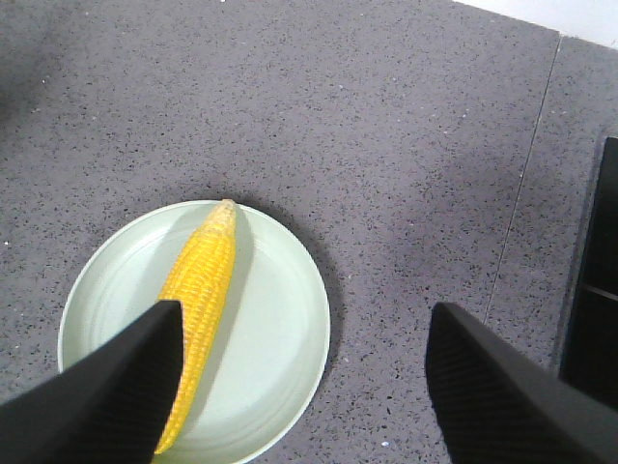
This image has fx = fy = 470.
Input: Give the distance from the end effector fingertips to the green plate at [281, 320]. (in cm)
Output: 25.0 centimeters
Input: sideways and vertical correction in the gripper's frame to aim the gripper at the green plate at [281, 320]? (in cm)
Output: 1.9 centimeters to the left, 13.3 centimeters down
